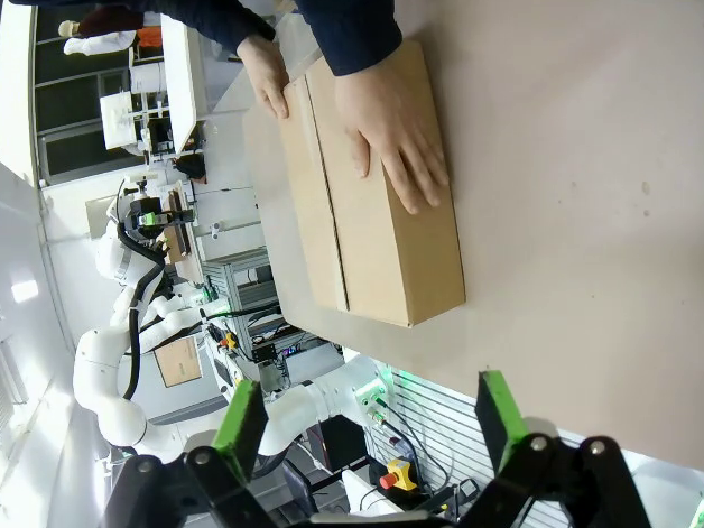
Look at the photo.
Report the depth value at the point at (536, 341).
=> 0.436 meters
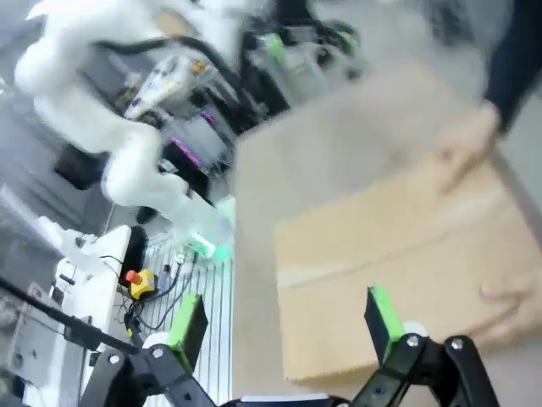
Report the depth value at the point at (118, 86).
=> 4.139 meters
